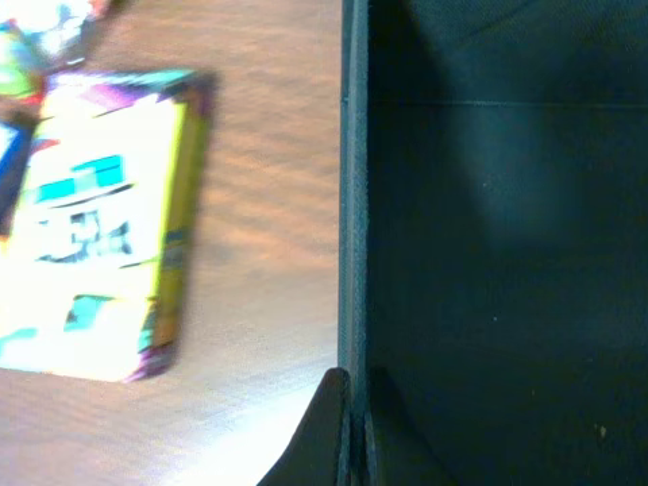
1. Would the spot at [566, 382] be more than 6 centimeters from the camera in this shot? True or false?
True.
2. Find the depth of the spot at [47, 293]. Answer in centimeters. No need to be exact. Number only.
21
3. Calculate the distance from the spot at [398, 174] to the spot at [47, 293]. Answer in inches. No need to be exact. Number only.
7
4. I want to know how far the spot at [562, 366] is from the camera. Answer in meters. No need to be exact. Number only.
0.16
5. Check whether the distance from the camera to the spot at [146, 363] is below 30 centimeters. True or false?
True.
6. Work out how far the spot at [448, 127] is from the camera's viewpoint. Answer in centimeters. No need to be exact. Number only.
18
